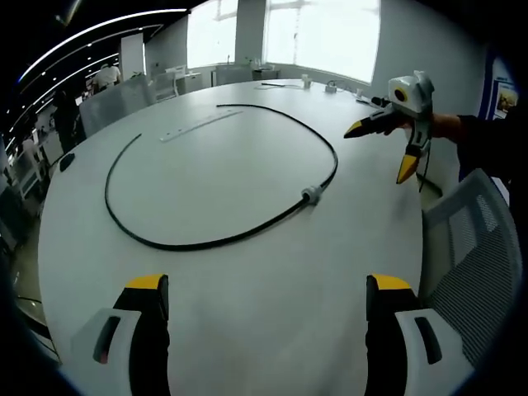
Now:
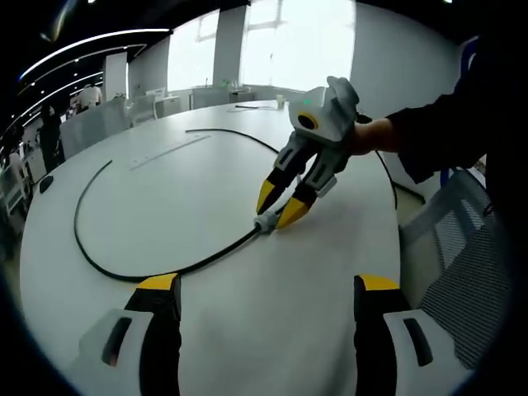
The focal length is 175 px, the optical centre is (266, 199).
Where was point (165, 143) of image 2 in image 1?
[196, 117]
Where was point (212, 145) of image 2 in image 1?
[245, 120]
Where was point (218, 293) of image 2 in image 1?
[266, 257]
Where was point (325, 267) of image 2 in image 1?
[359, 238]
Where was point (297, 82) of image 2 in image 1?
[322, 62]
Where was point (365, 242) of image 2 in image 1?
[392, 221]
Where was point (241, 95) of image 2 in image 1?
[265, 73]
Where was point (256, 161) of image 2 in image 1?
[291, 137]
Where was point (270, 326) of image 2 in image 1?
[313, 288]
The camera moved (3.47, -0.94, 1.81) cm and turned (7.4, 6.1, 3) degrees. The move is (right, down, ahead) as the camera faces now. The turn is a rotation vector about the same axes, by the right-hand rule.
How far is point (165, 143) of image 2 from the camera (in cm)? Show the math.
In image 1: (196, 117)
Lens distortion: too large to triangulate
Estimated depth ≈ 48.4 cm
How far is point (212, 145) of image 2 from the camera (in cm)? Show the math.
In image 1: (245, 120)
Lens distortion: too large to triangulate
Estimated depth ≈ 47.8 cm
